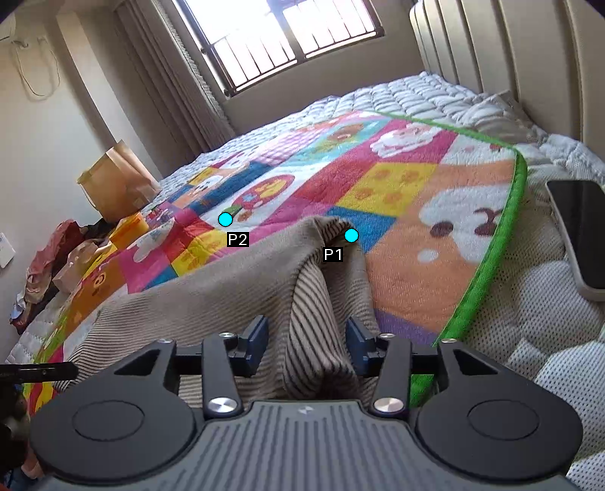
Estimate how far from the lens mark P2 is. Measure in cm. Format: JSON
{"answer_cm": 46.6}
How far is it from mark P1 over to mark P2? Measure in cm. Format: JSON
{"answer_cm": 30.4}
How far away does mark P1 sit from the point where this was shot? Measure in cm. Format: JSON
{"answer_cm": 22.1}
